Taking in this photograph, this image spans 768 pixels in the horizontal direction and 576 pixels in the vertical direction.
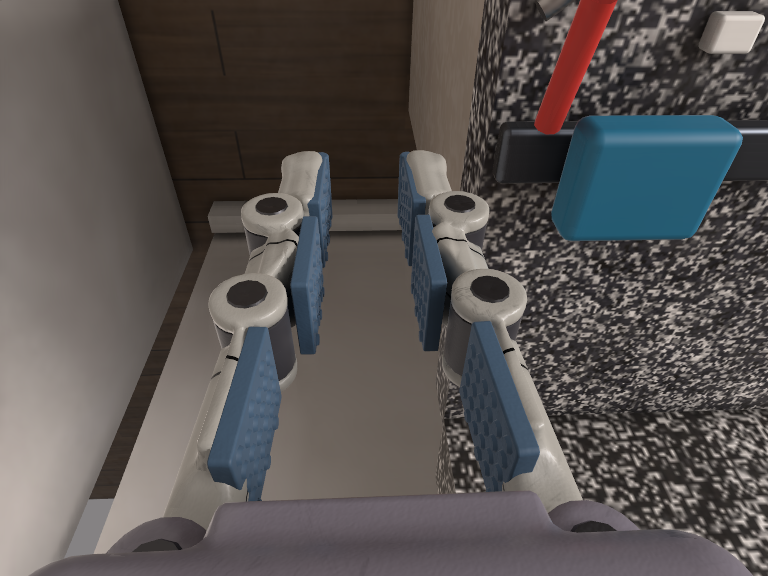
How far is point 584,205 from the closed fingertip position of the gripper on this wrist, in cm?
20.5

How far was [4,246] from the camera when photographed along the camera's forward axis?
0.724 metres

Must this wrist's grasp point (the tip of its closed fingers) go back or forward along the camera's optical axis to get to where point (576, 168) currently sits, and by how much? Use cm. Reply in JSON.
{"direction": "forward", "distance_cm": 15.2}

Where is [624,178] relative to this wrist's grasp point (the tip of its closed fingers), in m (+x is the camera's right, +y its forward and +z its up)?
(0.145, 0.147, 0.044)

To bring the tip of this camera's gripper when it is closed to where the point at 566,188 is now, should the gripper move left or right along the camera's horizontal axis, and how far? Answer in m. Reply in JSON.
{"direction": "right", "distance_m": 0.118}

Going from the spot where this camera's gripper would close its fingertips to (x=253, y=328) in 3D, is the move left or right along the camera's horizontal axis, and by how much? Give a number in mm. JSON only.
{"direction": "left", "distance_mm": 19}

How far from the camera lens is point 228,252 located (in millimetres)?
1350

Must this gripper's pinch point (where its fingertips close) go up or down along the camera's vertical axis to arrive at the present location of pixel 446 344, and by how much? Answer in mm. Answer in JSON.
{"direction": "down", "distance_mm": 32}

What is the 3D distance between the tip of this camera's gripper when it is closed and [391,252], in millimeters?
1224

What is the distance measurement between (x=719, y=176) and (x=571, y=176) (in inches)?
3.29

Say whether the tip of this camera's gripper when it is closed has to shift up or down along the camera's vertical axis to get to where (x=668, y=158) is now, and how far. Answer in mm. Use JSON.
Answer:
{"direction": "up", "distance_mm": 53}

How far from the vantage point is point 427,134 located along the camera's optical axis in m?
0.901

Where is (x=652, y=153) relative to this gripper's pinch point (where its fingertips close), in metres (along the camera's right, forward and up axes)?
(0.156, 0.137, 0.056)

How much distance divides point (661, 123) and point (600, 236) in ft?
0.237

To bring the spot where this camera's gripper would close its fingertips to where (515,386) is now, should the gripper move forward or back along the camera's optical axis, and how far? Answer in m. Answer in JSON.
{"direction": "back", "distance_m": 0.057}

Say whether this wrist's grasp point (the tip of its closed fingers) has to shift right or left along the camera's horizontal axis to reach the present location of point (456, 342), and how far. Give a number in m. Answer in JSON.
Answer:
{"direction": "right", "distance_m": 0.020}

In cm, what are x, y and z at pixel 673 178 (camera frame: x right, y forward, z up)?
(16.9, 28.7, 6.4)

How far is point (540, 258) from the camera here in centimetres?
42.9

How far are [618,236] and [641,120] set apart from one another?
0.232ft

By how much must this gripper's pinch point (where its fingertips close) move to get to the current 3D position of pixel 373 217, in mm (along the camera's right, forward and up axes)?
(-24, 1245, 179)
